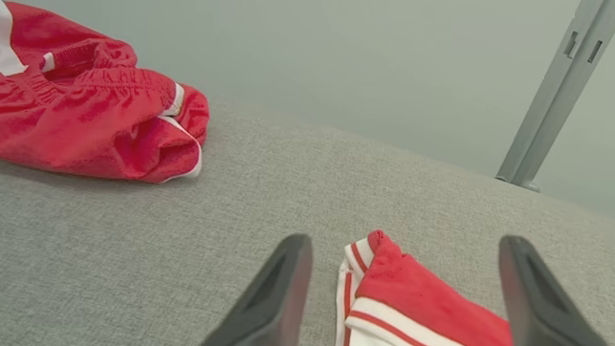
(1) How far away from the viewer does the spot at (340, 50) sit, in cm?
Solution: 76.5 centimeters
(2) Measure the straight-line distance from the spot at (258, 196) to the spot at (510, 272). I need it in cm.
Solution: 25.9 centimeters
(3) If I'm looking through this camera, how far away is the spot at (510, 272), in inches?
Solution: 3.5 inches
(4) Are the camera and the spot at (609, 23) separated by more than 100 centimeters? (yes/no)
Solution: no
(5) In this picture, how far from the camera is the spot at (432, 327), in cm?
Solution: 22.9 centimeters
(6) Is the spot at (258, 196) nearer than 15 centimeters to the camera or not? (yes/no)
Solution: no
